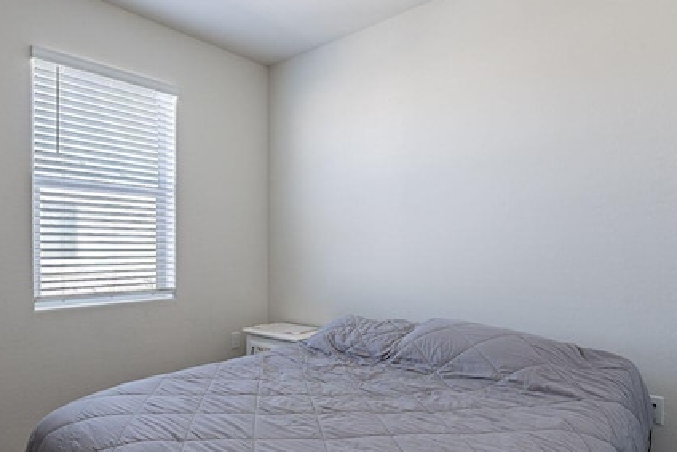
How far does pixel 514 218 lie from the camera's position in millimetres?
2518

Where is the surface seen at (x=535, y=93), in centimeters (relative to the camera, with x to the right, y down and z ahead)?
(98, -66, 249)

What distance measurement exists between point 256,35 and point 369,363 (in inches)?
89.2

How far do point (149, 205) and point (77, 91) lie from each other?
29.9 inches

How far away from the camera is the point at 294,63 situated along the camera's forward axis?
357cm

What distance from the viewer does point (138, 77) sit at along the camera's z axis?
111 inches

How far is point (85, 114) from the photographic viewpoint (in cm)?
258

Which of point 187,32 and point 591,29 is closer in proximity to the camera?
point 591,29

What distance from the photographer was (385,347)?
2321 mm

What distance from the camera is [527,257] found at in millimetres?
2467

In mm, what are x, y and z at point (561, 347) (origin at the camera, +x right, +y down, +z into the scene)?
(938, 522, 2053)

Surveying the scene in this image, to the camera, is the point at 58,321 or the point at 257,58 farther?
the point at 257,58

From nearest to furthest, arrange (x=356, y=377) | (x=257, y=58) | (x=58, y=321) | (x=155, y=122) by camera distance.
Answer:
(x=356, y=377)
(x=58, y=321)
(x=155, y=122)
(x=257, y=58)

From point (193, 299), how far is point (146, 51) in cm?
162

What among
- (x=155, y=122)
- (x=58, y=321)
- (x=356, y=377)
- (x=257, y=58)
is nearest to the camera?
(x=356, y=377)

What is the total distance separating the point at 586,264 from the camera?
90.3 inches

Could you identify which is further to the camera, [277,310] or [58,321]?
[277,310]

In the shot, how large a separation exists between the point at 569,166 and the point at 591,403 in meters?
1.16

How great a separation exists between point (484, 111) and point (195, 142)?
6.04 ft

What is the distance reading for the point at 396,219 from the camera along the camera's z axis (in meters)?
2.97

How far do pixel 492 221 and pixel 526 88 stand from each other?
687 mm

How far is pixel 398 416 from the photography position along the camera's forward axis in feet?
5.05

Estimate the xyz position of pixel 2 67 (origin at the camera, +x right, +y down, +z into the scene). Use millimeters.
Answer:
(-1692, -792, 2258)
